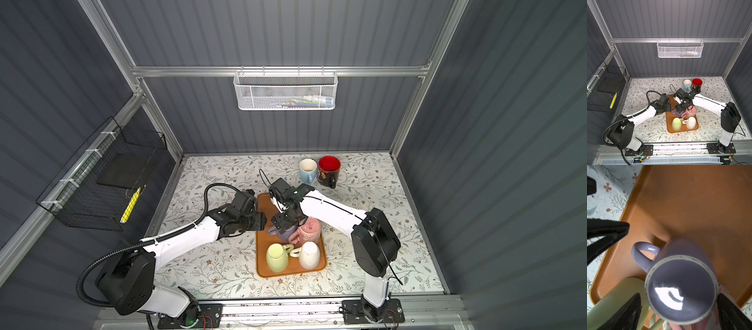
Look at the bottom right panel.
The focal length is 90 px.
Q: Shift needed to aim at the orange tray near (x=723, y=207), excluding any forward motion? Answer in a sentence.
A: Translate 8cm right and 7cm up.
Q: Along the gripper's pointing direction, how far is the fingertip plane from the orange tray near (x=723, y=207)? Answer in a sentence.
A: I'd say 10cm.
Q: image from the wrist: is it up or down to get on the purple mug near (x=680, y=286)
Answer in a sentence.
A: I'd say up.
